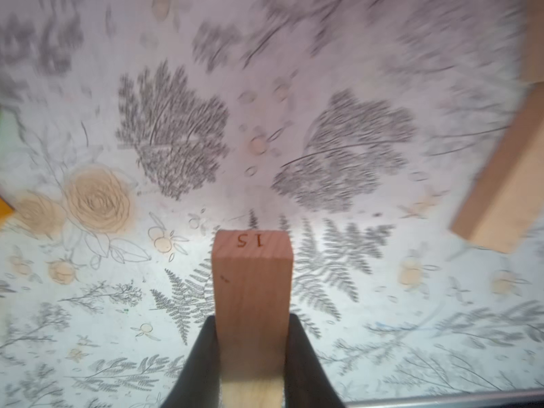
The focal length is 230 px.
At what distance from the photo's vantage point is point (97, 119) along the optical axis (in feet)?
0.368

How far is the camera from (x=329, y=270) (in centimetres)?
15.3

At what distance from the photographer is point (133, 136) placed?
0.382ft

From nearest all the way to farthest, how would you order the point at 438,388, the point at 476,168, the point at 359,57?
the point at 359,57
the point at 476,168
the point at 438,388

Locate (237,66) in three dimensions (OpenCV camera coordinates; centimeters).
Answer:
(-1.7, -6.3, 11.0)

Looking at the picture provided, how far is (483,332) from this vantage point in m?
0.176

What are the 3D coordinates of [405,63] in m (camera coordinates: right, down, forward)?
(0.063, -0.063, 0.115)

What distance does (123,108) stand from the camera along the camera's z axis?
11.2 centimetres

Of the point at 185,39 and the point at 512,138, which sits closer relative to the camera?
the point at 185,39

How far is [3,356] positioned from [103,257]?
0.424 feet

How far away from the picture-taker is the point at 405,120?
0.124 meters

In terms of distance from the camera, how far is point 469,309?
16.9cm

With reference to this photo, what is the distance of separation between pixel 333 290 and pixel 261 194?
79 millimetres

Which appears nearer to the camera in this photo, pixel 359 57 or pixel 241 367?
pixel 241 367

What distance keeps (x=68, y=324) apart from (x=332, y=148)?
8.41 inches

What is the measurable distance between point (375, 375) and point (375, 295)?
7.2cm

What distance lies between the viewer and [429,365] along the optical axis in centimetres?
18.5
